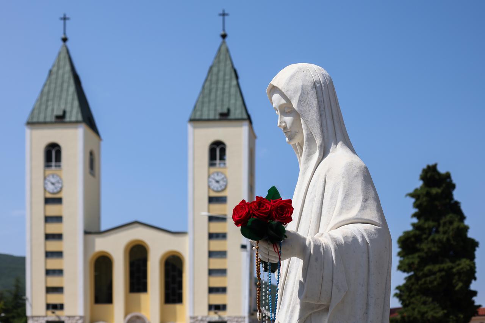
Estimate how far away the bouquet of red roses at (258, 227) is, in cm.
347.1
